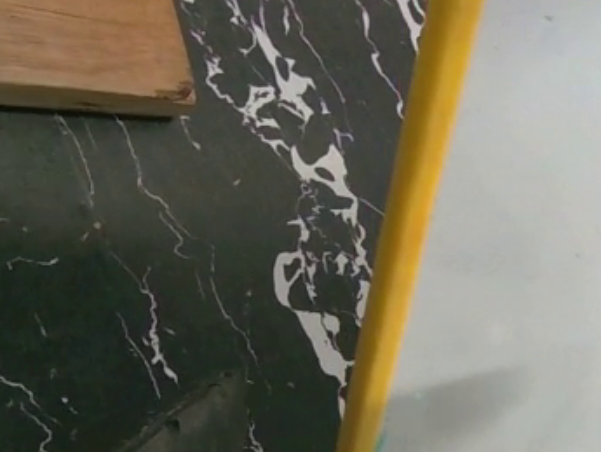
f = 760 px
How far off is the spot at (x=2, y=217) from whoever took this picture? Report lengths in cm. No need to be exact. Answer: 22 cm
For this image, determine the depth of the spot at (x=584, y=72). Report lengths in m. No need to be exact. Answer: 0.12 m
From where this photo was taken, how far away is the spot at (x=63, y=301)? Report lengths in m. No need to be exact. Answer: 0.22 m
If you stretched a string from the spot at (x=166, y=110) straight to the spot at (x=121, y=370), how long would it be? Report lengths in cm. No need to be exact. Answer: 8 cm
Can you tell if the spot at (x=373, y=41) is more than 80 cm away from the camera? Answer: no
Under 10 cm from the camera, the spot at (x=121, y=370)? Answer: no
